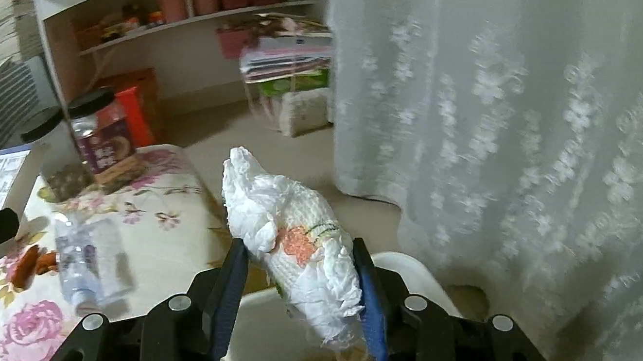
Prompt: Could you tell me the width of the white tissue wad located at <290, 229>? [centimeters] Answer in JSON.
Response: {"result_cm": 3.3}

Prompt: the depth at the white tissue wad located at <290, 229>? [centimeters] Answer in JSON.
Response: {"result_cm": 10.9}

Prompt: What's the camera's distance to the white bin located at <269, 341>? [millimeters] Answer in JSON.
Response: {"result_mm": 330}

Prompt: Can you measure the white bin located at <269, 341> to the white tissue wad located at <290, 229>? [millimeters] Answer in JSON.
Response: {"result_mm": 293}

